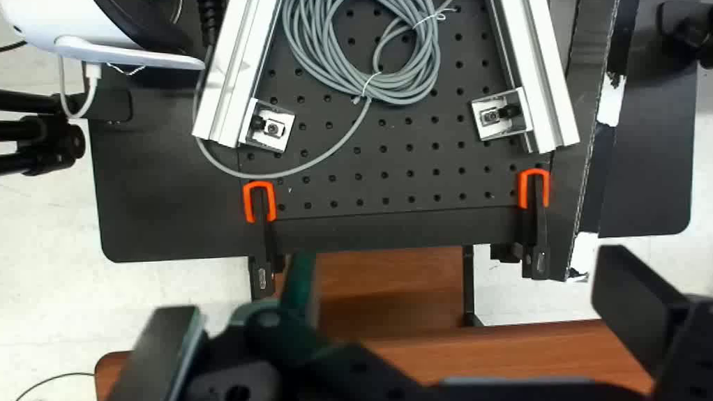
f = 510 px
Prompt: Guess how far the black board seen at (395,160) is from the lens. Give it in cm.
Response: Somewhere near 50.6 centimeters.

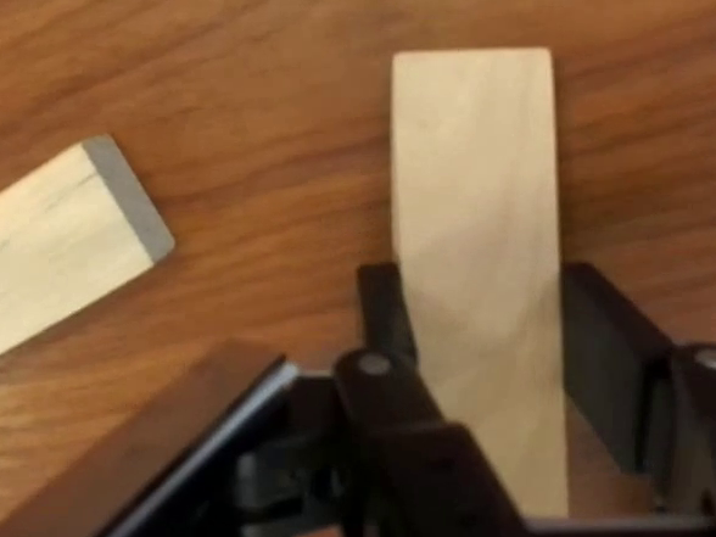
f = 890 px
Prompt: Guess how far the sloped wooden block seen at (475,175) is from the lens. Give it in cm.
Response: Somewhere near 16.8 centimeters.

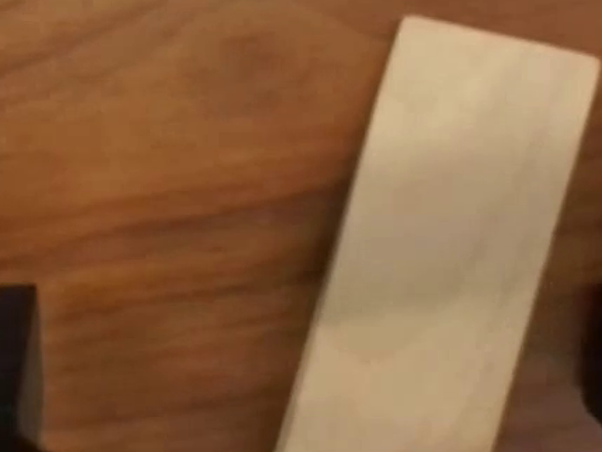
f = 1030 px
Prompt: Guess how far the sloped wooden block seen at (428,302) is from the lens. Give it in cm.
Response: Somewhere near 16.7 centimeters.

